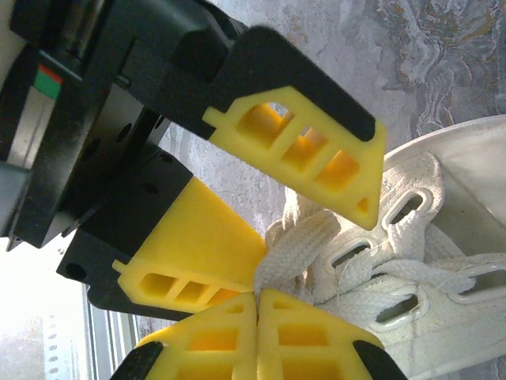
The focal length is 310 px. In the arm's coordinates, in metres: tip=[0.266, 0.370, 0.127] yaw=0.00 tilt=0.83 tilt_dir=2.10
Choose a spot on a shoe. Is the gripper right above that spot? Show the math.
Shoe: at (419, 280)
Spot straight below the gripper: (344, 285)
Gap right in the image ~ 0.043 m
Gap up in the image ~ 0.005 m
Image right, in the arm's axes = (cos(yaw), sin(yaw)) = (cos(0.00), sin(0.00)) = (1.000, 0.000)
Image up, in the arm's axes = (-sin(yaw), cos(yaw)) = (0.000, 1.000)
Move = gap right * image right + gap up * image up = 0.043 * (1.000, 0.000) + 0.005 * (0.000, 1.000) = (0.043, 0.005) m
New position = tip + move = (0.266, 0.370) + (0.043, 0.005) = (0.309, 0.375) m
Length of the move = sqrt(0.043**2 + 0.005**2) = 0.043 m
Lined up (within 0.02 m)? 0.043 >= 0.02, so no
